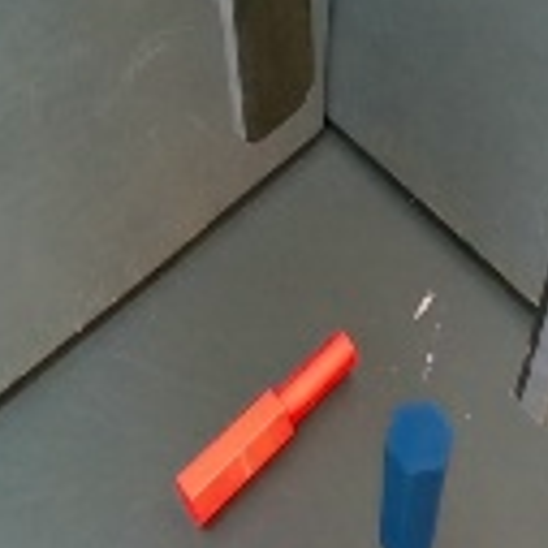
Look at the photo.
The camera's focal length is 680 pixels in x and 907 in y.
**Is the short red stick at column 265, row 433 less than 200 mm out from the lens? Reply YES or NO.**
NO

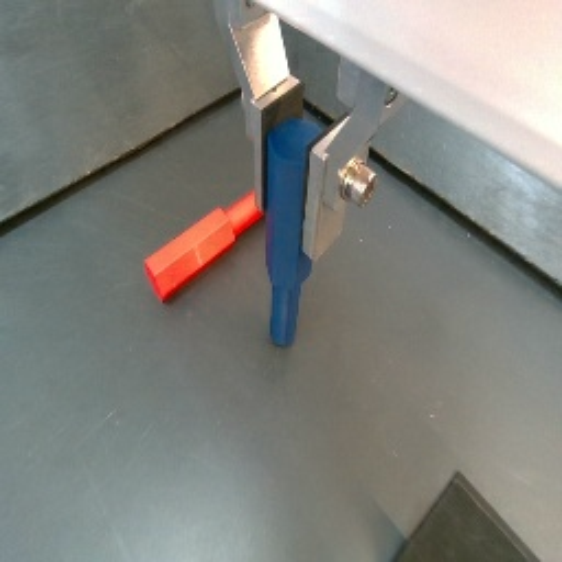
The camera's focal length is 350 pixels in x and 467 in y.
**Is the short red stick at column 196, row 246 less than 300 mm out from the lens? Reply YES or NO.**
YES

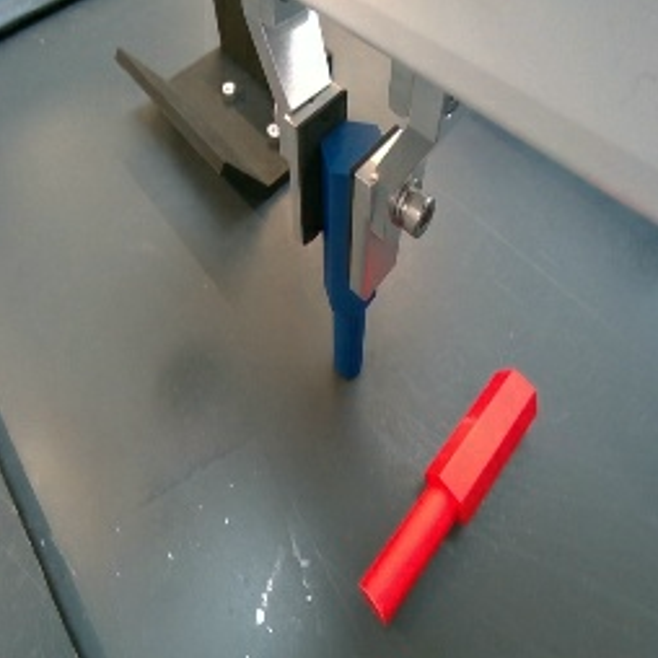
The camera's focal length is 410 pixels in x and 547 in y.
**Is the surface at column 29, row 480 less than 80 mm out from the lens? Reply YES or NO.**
NO

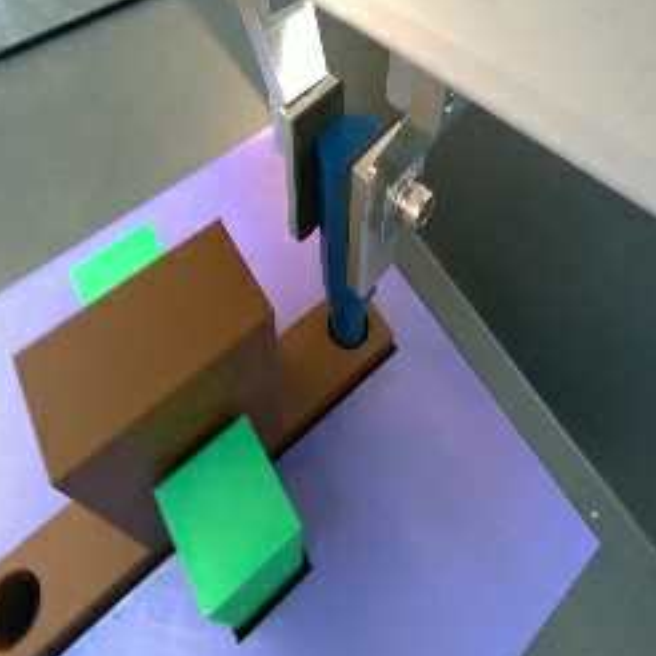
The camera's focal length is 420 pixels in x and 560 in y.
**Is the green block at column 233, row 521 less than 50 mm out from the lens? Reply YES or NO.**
NO

